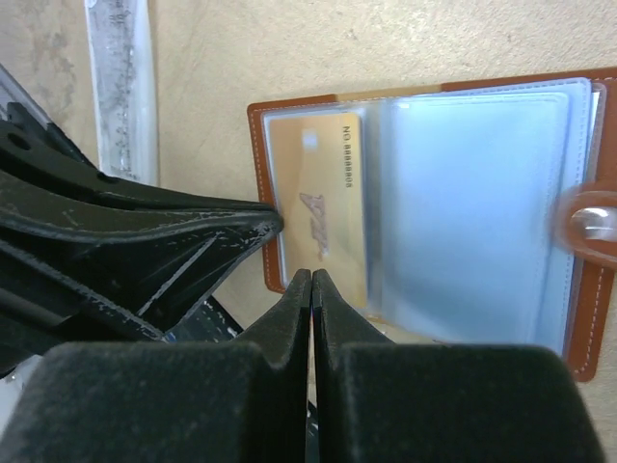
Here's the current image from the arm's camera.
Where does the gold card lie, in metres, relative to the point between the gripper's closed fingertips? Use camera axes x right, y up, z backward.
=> 0.002, 0.049, -0.021
